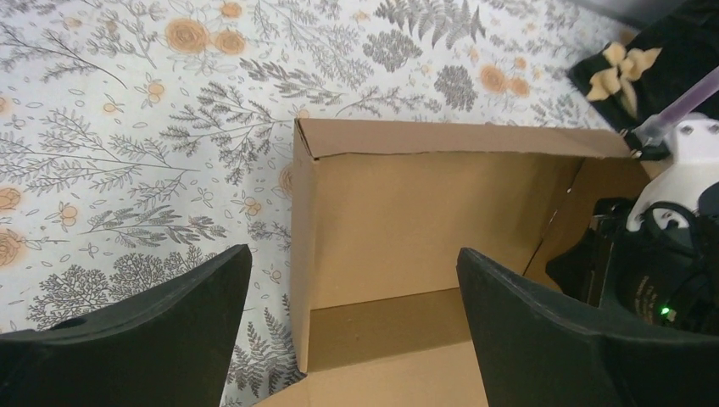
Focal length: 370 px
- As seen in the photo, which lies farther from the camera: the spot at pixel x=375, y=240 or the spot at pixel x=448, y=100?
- the spot at pixel x=448, y=100
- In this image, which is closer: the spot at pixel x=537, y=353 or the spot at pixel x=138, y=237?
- the spot at pixel x=537, y=353
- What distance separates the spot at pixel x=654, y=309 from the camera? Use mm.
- about 222 millimetres
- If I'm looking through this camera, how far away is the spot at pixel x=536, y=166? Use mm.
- about 300 millimetres
